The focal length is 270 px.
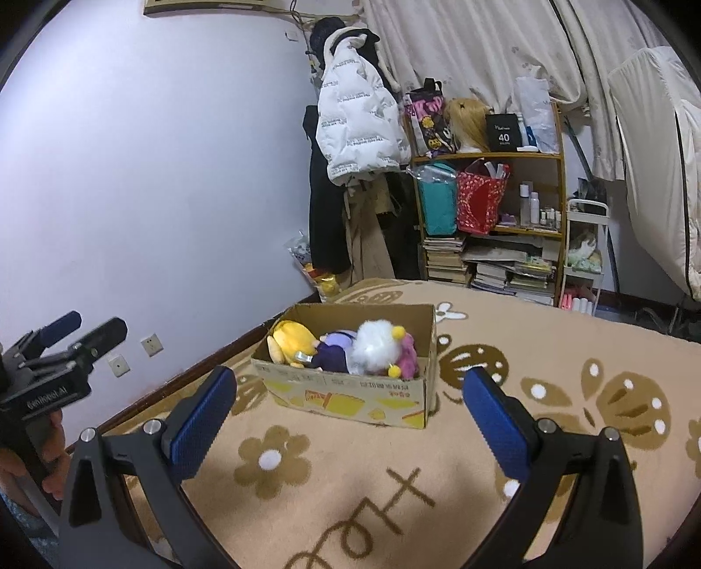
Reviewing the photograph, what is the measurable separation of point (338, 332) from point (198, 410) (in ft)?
1.024

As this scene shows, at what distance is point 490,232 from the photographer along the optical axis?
1.080m

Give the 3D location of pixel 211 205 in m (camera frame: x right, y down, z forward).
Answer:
(-0.643, -0.394, 1.096)

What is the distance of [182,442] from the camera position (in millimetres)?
60

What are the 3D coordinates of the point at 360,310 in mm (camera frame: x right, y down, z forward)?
(17, 32, 429)

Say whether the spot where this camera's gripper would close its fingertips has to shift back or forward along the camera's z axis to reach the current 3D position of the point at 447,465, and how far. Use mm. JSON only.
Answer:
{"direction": "forward", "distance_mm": 135}

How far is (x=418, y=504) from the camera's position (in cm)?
22.6

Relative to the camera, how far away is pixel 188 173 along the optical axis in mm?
978

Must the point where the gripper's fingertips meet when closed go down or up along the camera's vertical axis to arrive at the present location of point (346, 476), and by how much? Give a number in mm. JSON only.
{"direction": "down", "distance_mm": 196}

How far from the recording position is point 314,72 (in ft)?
4.094

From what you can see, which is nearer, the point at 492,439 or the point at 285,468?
the point at 492,439

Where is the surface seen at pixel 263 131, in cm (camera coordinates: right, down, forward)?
(-45.0, -83.0, 118.2)

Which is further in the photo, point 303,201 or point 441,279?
point 303,201

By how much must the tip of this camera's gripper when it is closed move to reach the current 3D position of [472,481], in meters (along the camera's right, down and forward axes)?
(0.141, 0.186, 0.104)

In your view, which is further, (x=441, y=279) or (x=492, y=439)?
(x=441, y=279)

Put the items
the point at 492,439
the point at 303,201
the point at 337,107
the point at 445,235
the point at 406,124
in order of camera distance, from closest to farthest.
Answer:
the point at 492,439 → the point at 337,107 → the point at 406,124 → the point at 445,235 → the point at 303,201

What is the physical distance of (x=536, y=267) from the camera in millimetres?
982

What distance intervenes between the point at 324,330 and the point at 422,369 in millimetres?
182

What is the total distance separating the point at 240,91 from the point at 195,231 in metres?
0.767

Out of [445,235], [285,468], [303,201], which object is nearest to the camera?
[285,468]

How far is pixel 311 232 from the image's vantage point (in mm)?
1299

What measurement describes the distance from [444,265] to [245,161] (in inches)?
43.54

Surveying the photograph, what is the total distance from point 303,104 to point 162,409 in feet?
5.267

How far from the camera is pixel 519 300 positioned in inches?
21.25

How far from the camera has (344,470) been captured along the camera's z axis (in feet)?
0.948

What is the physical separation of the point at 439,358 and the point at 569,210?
0.884 m

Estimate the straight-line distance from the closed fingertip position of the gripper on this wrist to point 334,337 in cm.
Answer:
24.8
